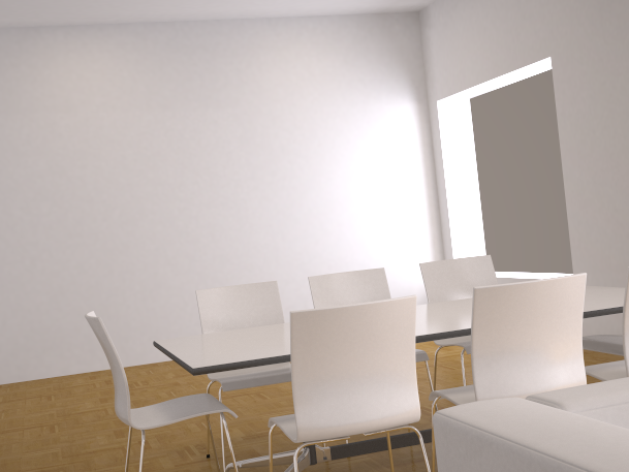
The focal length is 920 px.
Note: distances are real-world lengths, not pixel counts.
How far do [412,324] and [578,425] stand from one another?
6.17 ft

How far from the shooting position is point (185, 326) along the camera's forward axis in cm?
947

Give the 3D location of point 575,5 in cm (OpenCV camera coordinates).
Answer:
(212, -187, 747)

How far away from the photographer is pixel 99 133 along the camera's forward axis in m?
9.26

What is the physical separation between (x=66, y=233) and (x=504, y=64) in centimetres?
459

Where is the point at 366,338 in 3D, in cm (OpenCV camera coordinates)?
(18, 36, 324)

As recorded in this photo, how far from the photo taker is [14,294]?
29.5ft

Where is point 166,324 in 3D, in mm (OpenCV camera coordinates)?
(-1525, 916, 9420)

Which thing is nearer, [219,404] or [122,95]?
[219,404]

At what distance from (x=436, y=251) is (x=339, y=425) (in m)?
7.20

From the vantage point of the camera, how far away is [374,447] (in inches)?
170

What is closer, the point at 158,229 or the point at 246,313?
the point at 246,313

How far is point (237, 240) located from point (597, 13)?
4.29m

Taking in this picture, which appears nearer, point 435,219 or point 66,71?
point 66,71

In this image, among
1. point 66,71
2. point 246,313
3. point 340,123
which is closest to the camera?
point 246,313

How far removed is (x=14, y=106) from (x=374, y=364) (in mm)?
6791

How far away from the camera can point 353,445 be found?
4.28 metres

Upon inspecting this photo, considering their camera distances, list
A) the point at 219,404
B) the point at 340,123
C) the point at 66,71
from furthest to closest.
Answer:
the point at 340,123 → the point at 66,71 → the point at 219,404

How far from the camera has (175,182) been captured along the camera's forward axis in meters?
9.48

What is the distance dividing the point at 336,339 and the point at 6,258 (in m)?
6.55

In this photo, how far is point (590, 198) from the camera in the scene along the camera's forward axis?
24.8ft

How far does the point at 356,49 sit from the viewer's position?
33.1 feet

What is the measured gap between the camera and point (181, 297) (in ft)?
31.1
